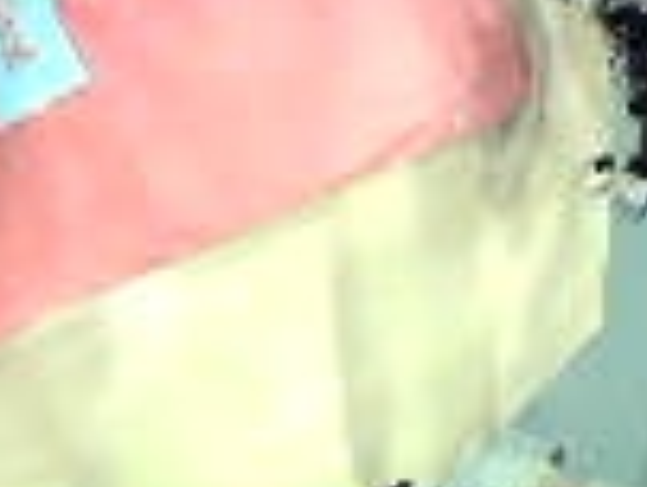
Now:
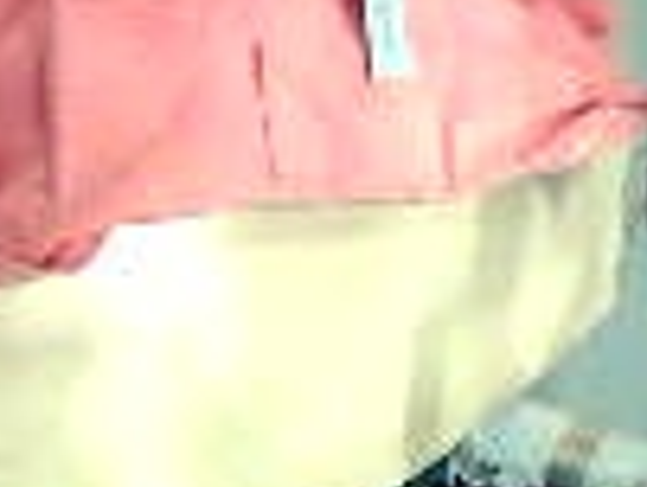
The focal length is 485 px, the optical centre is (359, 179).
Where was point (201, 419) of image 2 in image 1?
out of view
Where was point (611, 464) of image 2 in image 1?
out of view
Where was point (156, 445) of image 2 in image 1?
out of view
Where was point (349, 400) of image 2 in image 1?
out of view
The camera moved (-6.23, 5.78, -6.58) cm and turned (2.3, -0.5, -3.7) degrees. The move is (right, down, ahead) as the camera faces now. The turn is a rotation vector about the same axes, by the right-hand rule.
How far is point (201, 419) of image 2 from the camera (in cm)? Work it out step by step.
Match in image 1: out of view, so can't triangulate
Depth ≈ 26.2 cm
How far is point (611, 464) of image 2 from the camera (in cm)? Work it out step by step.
Match in image 1: out of view, so can't triangulate
Depth ≈ 43.4 cm
